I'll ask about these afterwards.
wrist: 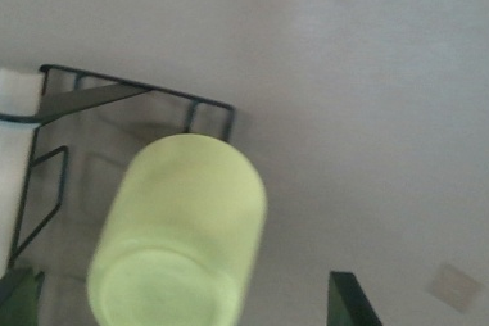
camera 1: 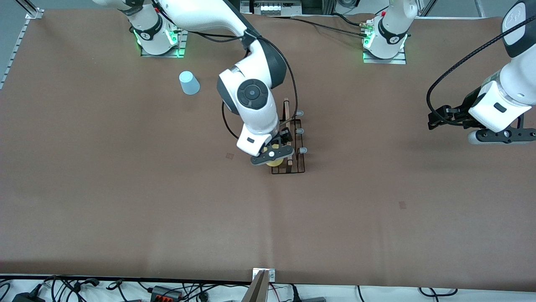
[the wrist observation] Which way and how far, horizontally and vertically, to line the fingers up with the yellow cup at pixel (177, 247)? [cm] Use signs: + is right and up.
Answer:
(-0.4, +0.6)
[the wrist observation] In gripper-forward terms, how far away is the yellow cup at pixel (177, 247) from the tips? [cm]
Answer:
1.6
